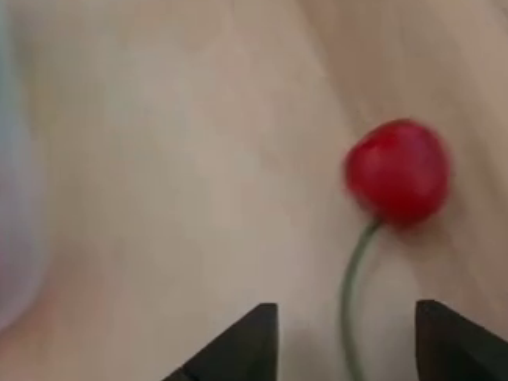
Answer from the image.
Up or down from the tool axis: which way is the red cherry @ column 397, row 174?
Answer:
up
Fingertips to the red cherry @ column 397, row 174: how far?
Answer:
roughly 3.3 centimetres
